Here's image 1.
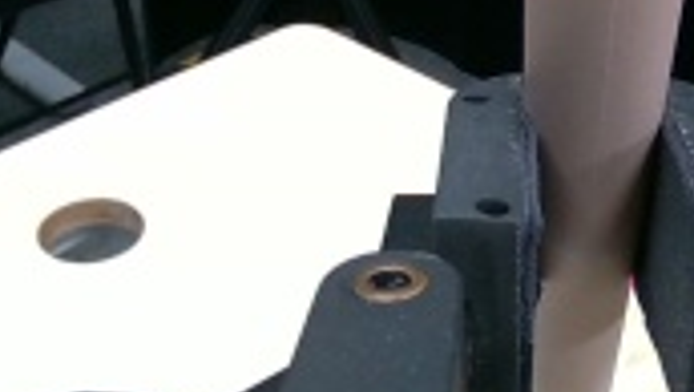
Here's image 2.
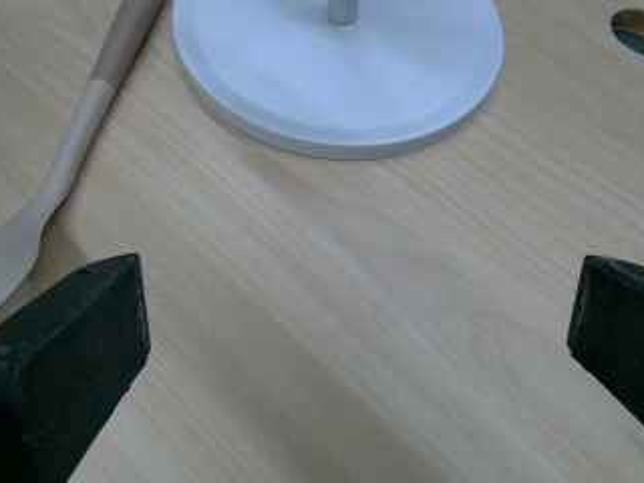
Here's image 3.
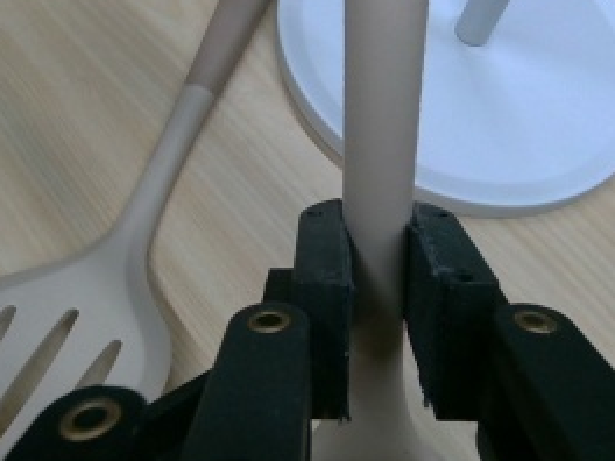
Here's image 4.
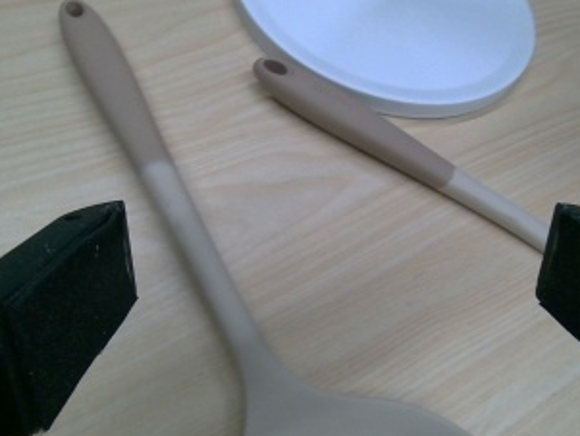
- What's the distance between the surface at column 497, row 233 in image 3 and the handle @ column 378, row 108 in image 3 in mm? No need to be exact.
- 184 millimeters.
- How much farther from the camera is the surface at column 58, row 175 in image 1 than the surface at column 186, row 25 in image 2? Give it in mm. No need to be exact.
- 253 millimeters.
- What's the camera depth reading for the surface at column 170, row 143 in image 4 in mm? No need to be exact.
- 207 millimeters.
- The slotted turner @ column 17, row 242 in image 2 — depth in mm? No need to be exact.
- 198 millimeters.
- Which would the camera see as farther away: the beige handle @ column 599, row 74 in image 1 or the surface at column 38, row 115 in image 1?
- The surface at column 38, row 115 in image 1.
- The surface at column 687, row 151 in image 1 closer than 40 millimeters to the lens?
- No.
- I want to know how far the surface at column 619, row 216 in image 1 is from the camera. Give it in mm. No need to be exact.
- 97 millimeters.
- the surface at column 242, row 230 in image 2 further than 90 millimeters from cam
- Yes.
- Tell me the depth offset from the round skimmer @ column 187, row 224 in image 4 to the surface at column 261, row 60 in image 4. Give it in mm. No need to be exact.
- 50 millimeters.
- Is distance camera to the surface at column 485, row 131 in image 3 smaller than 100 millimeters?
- No.
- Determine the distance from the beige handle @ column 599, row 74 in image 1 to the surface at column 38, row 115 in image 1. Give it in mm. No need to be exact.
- 1318 millimeters.
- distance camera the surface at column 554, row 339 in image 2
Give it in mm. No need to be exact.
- 208 millimeters.
